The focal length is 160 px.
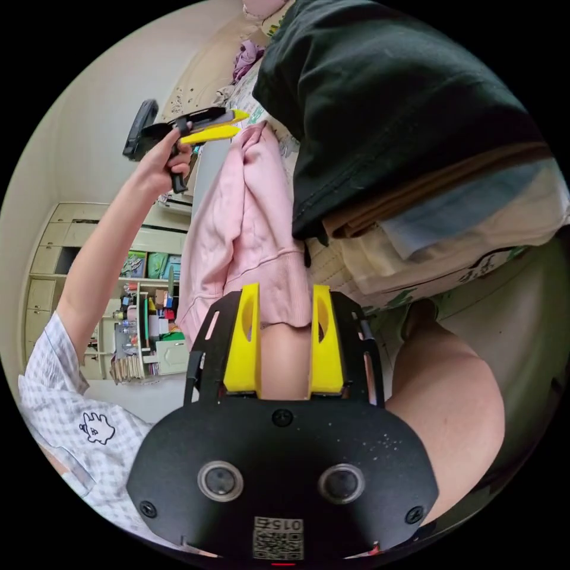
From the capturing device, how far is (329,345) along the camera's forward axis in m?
0.07

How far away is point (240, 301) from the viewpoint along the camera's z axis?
3.87 inches

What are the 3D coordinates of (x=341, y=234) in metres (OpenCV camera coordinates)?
(0.047, -0.042, 0.124)

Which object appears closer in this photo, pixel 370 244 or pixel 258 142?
pixel 370 244

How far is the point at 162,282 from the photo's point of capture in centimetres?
199.3

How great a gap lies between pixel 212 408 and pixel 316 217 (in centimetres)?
14.0

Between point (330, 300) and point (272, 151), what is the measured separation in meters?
0.27

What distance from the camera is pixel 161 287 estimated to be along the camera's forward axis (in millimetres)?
2001

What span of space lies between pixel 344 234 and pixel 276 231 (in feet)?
0.29

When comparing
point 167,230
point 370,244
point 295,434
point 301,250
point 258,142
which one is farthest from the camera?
point 167,230

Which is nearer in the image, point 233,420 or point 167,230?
point 233,420

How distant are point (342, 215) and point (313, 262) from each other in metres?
0.08

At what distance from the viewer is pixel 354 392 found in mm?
54

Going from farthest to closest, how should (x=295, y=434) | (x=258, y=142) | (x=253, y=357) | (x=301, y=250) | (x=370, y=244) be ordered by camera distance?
(x=258, y=142) > (x=301, y=250) > (x=370, y=244) > (x=253, y=357) > (x=295, y=434)

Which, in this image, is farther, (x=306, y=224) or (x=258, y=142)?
(x=258, y=142)

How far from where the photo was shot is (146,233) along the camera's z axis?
2.00m

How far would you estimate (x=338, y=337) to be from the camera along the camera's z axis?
0.08 m

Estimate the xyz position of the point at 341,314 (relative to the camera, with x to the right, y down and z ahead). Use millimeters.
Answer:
(32, 16, 88)

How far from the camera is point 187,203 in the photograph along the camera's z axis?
1898mm

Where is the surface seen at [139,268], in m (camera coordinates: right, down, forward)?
(-2.089, -0.264, 1.838)

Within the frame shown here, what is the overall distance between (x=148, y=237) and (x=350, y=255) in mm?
2976

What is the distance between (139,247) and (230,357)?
2.87m

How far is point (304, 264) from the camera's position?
182mm
